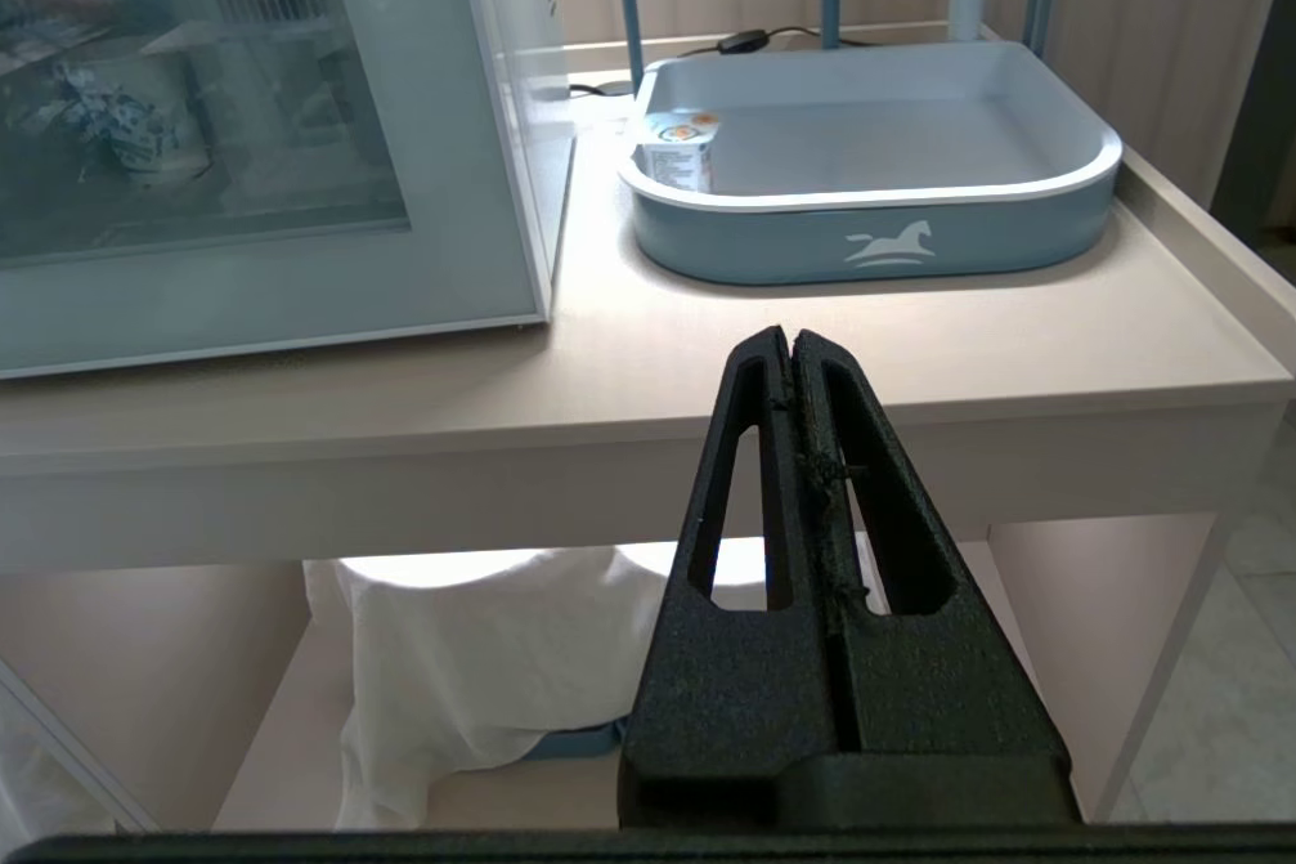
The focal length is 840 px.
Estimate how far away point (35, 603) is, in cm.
60.1
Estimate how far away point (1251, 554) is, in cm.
141.5
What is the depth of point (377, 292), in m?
0.472
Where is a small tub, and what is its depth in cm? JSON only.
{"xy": [915, 160], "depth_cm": 69.5}
